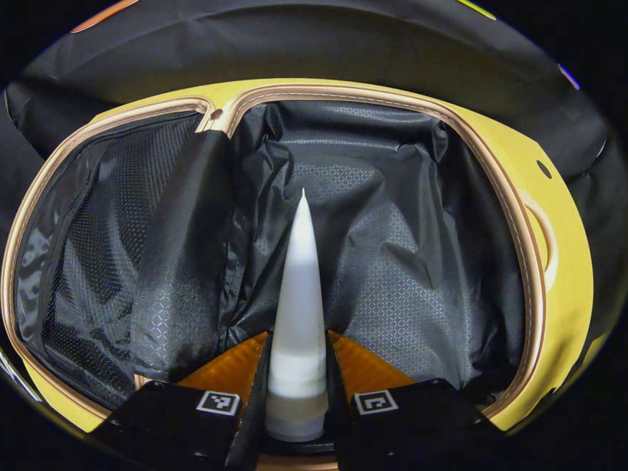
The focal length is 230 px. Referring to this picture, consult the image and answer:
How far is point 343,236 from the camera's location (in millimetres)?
170

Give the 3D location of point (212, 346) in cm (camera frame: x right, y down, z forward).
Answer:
(-5.9, 7.5, 10.9)

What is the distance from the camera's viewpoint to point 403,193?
0.625ft

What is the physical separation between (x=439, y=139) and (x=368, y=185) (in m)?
0.098

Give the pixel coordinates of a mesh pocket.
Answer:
[87,250]

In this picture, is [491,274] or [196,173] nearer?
[196,173]

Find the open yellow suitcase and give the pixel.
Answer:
(564, 280)

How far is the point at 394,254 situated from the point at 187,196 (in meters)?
0.151

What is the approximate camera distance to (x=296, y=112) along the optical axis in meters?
0.169

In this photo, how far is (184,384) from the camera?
0.209ft

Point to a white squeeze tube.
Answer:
[299,309]

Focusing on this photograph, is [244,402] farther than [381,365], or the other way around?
[381,365]

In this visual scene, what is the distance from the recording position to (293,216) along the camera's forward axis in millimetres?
169

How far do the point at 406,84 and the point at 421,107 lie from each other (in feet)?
0.693

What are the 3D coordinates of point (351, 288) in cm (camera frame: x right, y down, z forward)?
(2.7, 4.3, 15.6)

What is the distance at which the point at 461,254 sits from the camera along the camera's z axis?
165 millimetres

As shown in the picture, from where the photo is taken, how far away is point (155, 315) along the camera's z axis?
7.7 centimetres

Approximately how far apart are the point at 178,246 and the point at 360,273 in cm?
12.2

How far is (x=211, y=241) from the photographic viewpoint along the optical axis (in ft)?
0.379

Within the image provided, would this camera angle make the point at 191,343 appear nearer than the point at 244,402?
No
